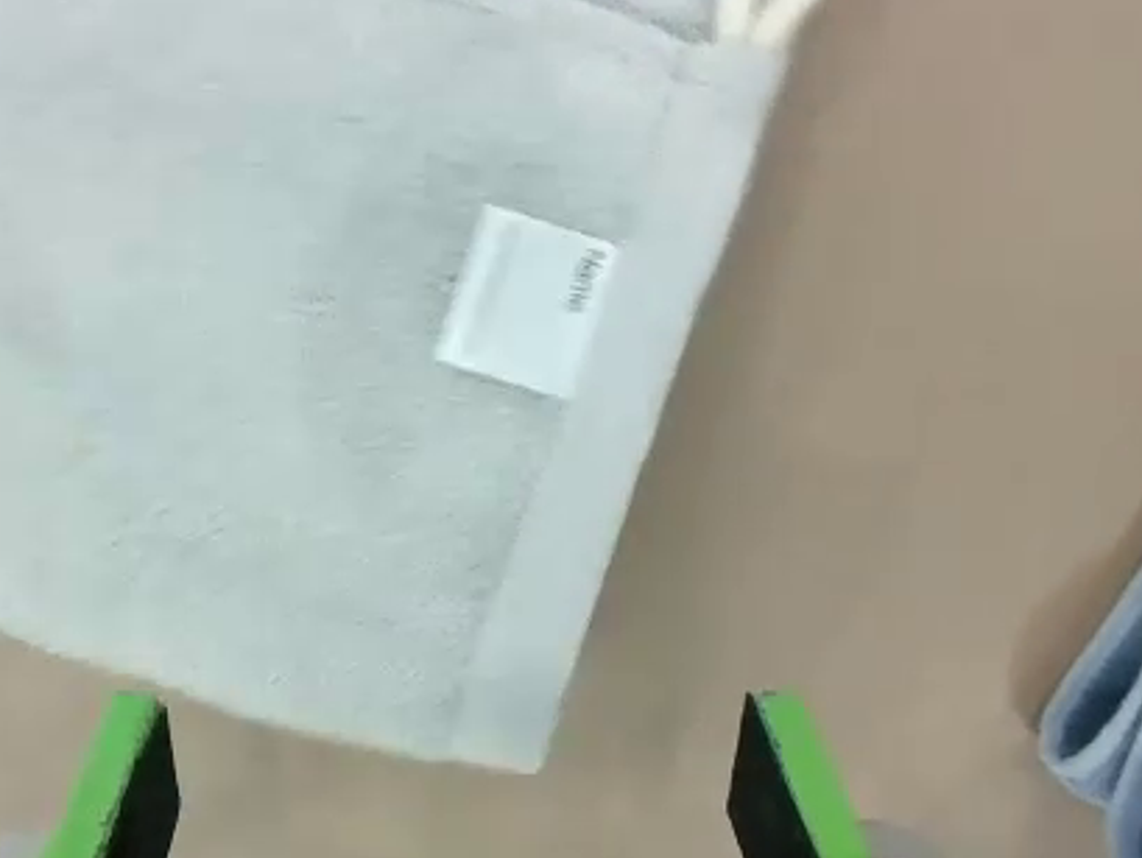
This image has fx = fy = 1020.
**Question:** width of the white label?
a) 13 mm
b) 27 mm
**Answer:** b

